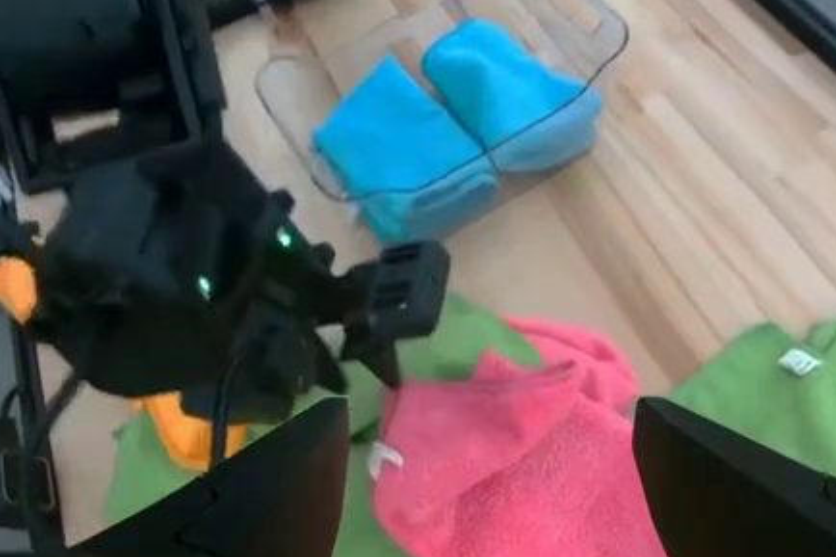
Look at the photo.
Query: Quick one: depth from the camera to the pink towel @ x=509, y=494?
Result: approx. 39.5 cm
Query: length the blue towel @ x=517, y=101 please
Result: approx. 16.5 cm
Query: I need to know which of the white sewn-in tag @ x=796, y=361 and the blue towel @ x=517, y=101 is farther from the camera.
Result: the blue towel
